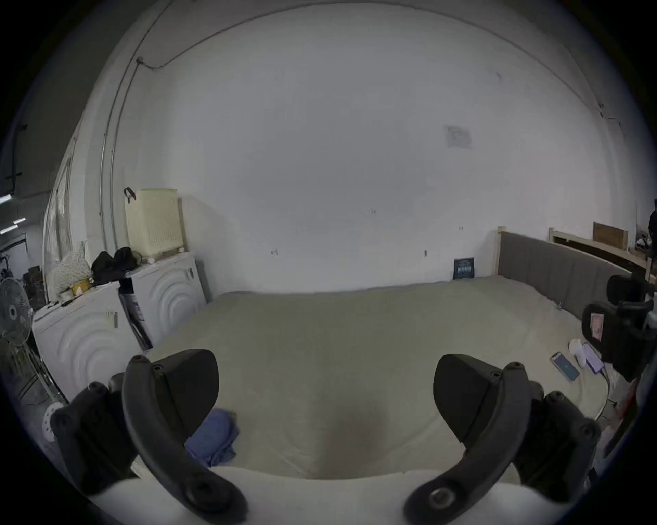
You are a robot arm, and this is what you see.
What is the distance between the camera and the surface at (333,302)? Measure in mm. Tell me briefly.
From where the picture was taken, the surface at (333,302) is about 1017 mm away.

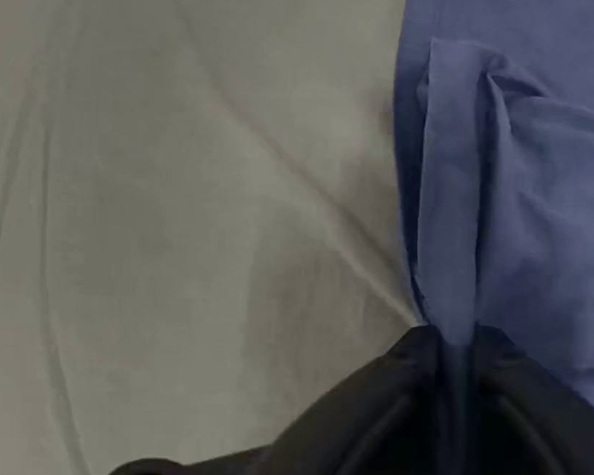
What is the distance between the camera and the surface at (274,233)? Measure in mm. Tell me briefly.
From where the picture was taken, the surface at (274,233) is about 170 mm away.

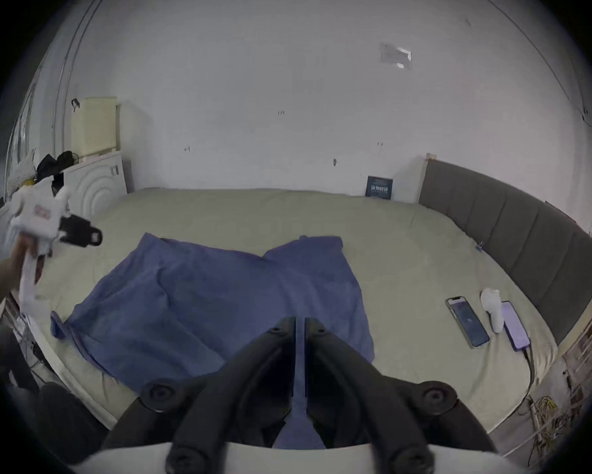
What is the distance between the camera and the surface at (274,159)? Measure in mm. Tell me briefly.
From where the picture was taken, the surface at (274,159) is about 1073 mm away.

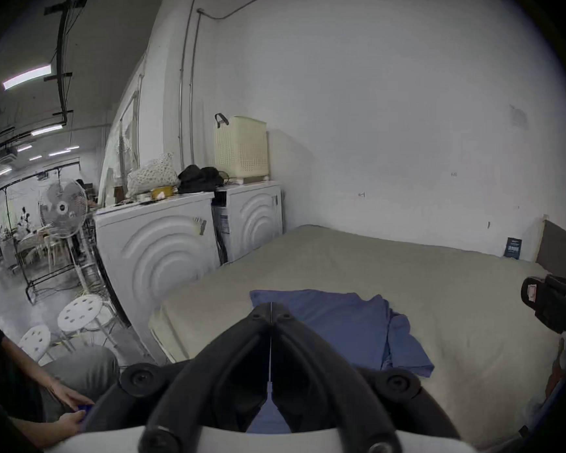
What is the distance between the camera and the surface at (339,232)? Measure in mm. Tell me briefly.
From where the picture was taken, the surface at (339,232) is about 1269 mm away.

